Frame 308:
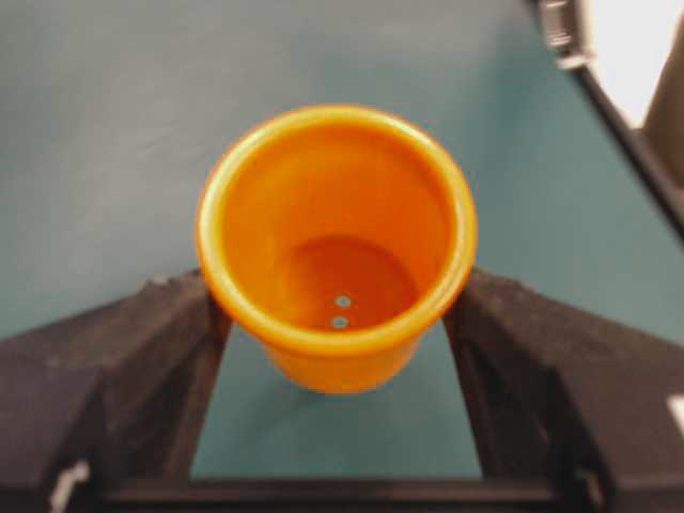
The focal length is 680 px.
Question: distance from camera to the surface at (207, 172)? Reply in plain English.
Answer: Depth: 0.238 metres.

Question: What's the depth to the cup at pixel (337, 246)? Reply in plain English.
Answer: It's about 0.158 metres away.

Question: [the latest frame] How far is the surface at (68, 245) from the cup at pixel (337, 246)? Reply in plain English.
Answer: Close to 0.111 metres.

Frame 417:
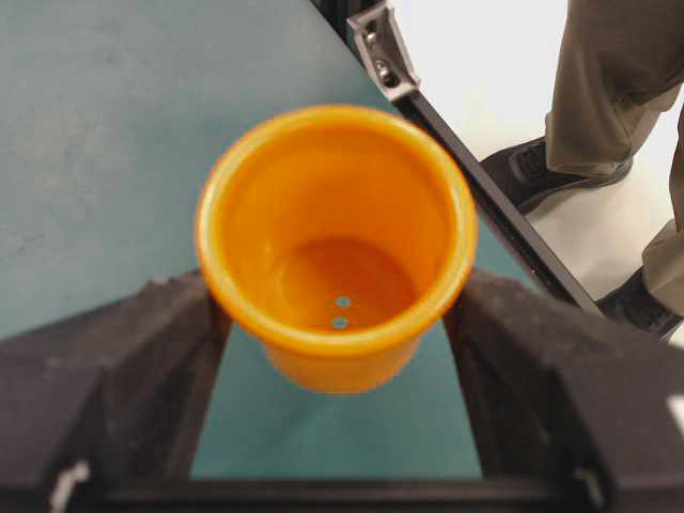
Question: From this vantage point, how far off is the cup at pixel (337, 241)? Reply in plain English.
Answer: 0.158 metres or so.

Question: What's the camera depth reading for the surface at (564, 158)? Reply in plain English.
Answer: Estimated at 1.002 metres.

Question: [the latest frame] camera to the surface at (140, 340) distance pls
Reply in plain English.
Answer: Looks like 0.110 metres.

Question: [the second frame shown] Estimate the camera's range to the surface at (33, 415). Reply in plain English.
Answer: I'd say 0.090 metres.

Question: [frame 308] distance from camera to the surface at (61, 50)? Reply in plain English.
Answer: Close to 0.255 metres.

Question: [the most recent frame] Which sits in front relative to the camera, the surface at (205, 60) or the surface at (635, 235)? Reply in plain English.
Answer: Closer: the surface at (205, 60)

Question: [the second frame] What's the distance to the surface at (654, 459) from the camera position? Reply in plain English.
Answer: The surface at (654, 459) sits about 0.082 metres away.

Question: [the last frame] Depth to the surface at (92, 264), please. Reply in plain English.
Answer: Maybe 0.230 metres.

